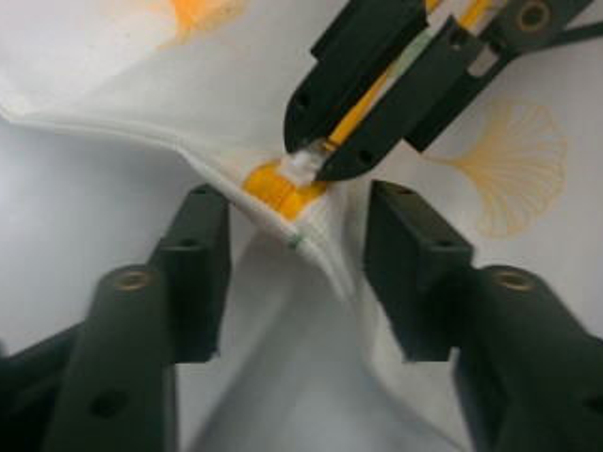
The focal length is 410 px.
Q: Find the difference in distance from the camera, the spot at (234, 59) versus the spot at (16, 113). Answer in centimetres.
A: 2.1 centimetres
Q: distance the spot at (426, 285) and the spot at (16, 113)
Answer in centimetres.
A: 12.6 centimetres
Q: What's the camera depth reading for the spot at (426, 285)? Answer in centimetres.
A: 6.6 centimetres
